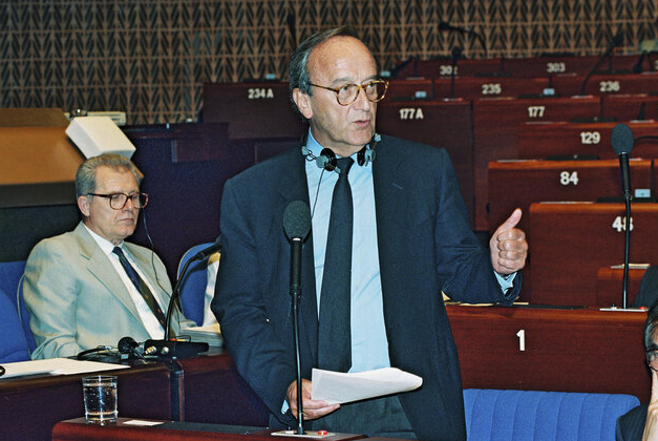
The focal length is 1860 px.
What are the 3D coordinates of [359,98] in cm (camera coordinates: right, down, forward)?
(6, -23, 352)

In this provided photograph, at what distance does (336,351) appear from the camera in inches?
134

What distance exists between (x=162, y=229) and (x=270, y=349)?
5.37m

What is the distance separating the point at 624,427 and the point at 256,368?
975 millimetres

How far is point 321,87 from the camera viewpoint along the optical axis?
3590 mm

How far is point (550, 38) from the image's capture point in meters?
20.3

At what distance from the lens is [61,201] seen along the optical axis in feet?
24.2

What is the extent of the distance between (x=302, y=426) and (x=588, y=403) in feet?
6.06

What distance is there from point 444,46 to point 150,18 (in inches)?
128

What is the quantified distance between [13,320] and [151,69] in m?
14.5

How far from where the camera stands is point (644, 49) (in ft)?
59.6

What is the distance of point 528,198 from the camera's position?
10.4 metres

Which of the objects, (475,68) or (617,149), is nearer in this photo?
(617,149)

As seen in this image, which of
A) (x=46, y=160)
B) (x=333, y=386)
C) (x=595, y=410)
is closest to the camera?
(x=333, y=386)

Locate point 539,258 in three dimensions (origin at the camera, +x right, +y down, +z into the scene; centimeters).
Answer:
(101, 18, 894)

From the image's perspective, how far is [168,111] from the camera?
20194mm

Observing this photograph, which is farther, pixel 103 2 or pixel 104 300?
pixel 103 2

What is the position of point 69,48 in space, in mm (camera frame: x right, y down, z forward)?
(-2771, -1834, 19838)

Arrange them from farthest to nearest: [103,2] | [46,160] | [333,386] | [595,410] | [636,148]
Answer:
[103,2], [636,148], [46,160], [595,410], [333,386]

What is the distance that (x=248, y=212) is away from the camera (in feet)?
12.1

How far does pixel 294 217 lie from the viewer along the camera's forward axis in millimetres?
3029

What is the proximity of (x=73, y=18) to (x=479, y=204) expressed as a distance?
850 centimetres

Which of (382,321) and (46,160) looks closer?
(382,321)
